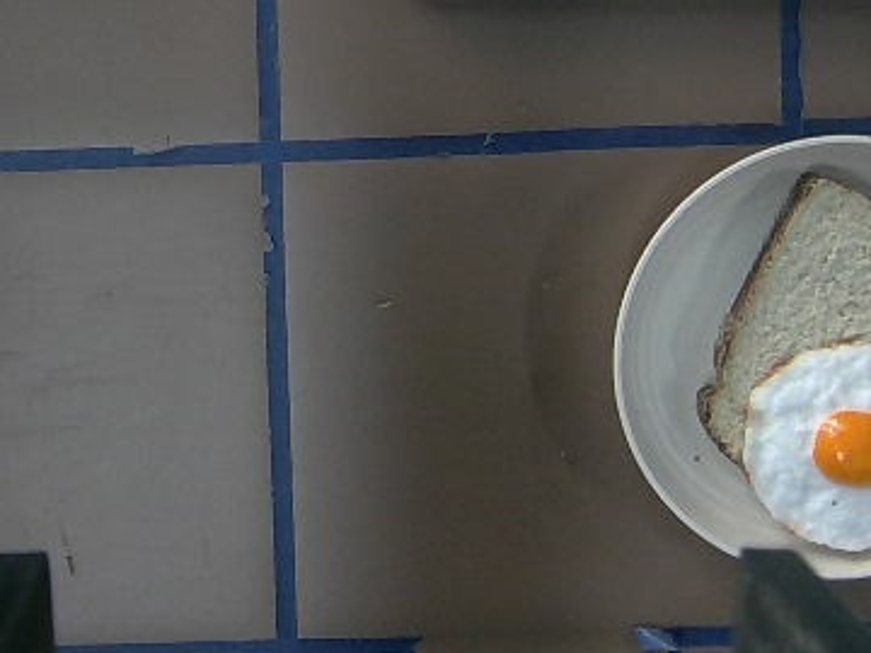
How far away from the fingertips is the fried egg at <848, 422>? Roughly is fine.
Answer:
From the fingertips, the distance to the fried egg at <848, 422> comes to 16 in.
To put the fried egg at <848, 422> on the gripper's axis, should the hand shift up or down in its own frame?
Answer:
In gripper coordinates, the vertical direction toward the fried egg at <848, 422> is down.
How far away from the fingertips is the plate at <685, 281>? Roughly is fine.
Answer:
From the fingertips, the distance to the plate at <685, 281> comes to 15 in.
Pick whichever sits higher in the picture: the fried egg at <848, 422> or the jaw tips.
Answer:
In the picture, the fried egg at <848, 422> appears higher than the jaw tips.
